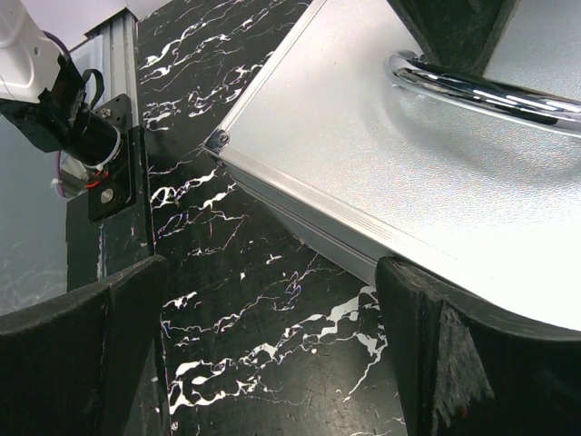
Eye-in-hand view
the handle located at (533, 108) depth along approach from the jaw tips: 1 in
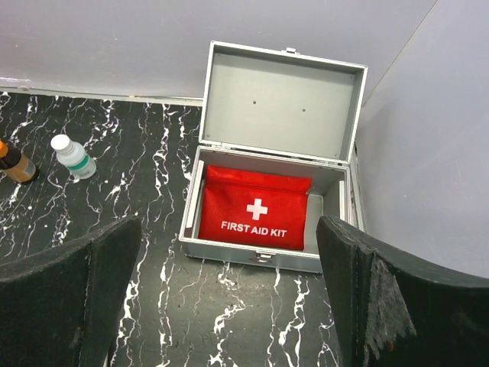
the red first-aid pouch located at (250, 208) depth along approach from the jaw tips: 9 in
